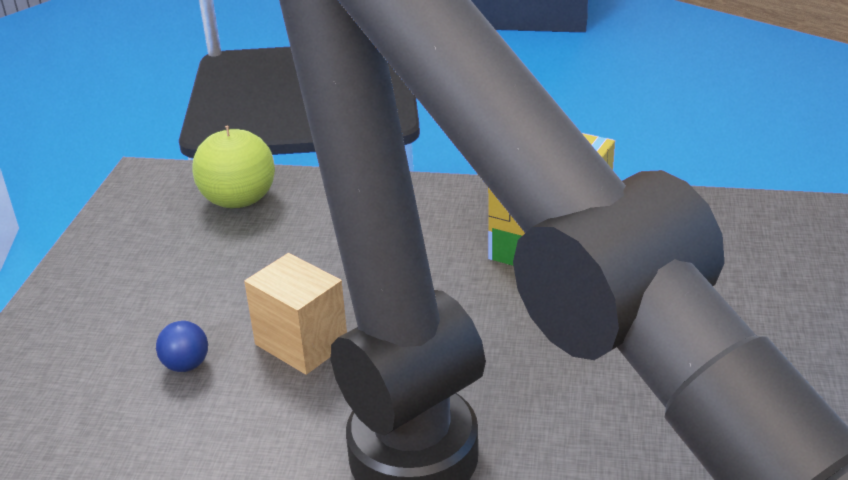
depth offset the block located at (296, 311) relative to the point at (403, 352) = 13.0 cm
the ball located at (182, 346) camera depth = 78.9 cm
the point at (422, 457) observed depth = 68.2 cm
measured depth of the point at (339, 353) = 66.6 cm
closer to viewer the point at (24, 66) vs the point at (536, 243) = the point at (536, 243)
the point at (73, 239) observed depth = 97.3 cm
the point at (278, 140) range from camera = 186.6 cm
the point at (73, 239) / the block located at (296, 311) distance = 31.4 cm
